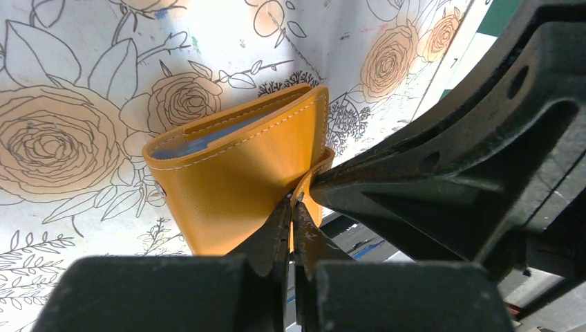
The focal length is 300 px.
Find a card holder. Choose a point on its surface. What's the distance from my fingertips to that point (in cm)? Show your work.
Where the fingertips would meet: pixel (290, 206), depth ≈ 14.9 cm
Card holder: pixel (249, 153), depth ≈ 11.4 cm
Ahead = object depth - fingertip depth = 11.4 - 14.9 = -3.5 cm
Right of the fingertips ≈ -1.5 cm
Down from the fingertips ≈ -2.5 cm
Distance = √(ahead² + right² + down²) = √((-3.5)² + (-1.5)² + (-2.5)²) = 4.6 cm
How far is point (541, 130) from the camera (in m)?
0.07
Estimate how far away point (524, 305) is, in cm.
9.5
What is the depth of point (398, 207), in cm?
12.2
